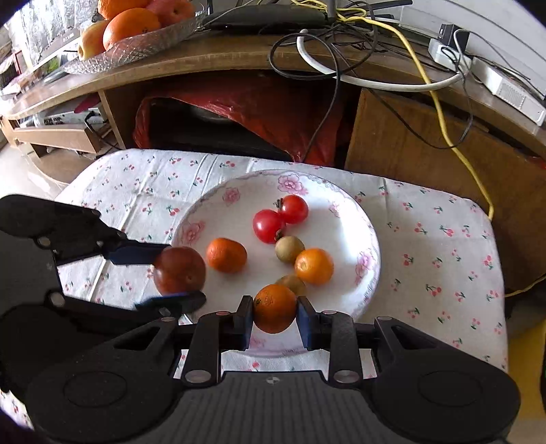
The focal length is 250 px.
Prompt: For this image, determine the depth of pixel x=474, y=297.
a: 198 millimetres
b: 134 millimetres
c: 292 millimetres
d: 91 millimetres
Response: a

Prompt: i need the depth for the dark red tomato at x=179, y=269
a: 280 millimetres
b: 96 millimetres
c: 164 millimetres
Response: c

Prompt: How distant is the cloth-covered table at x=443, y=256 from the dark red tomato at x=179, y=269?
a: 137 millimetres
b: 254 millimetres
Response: b

